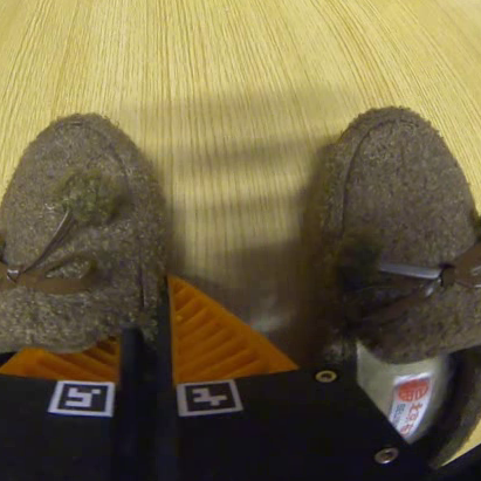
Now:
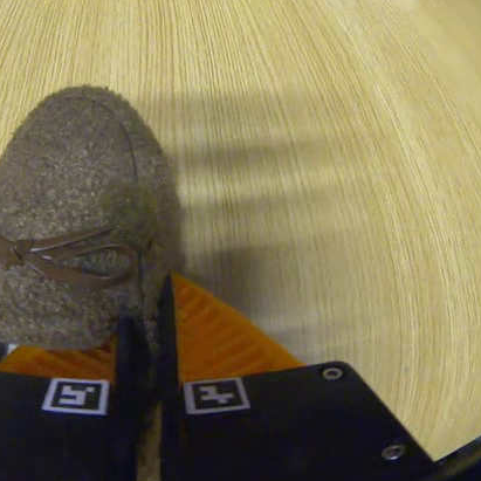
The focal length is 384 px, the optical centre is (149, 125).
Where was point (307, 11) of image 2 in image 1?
[460, 20]
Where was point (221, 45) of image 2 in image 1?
[414, 57]
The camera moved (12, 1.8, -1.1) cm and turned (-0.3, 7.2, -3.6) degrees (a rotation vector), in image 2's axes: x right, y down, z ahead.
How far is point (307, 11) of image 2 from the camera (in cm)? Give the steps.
In image 1: (460, 20)
Lens distortion: too large to triangulate
Depth by eye ≈ 29.3 cm
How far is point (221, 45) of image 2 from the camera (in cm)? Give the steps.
In image 1: (414, 57)
Lens distortion: too large to triangulate
Depth by eye ≈ 27.0 cm
